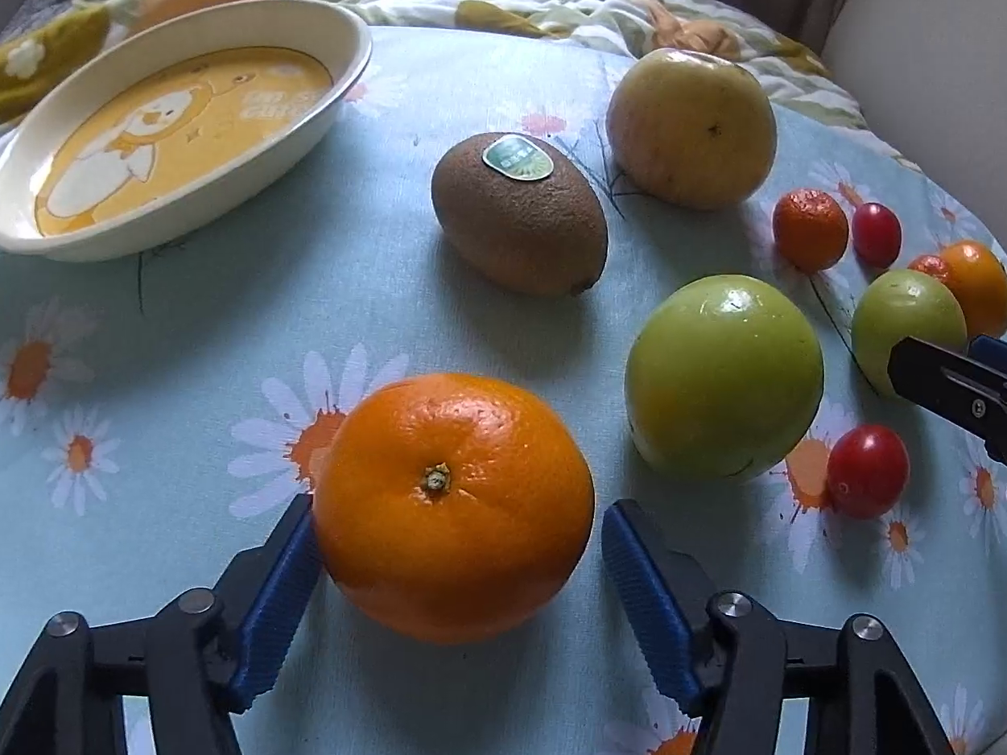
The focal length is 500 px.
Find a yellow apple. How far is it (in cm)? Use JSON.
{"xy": [692, 125], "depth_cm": 14.7}
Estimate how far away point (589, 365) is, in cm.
14.8
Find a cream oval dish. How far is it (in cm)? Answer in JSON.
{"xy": [181, 125], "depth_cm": 18.9}
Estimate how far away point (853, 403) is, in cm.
14.8
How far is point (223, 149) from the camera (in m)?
0.18
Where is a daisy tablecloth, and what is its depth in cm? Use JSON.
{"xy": [149, 367], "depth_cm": 13.9}
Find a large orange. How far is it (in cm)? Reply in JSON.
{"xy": [454, 504], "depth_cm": 8.3}
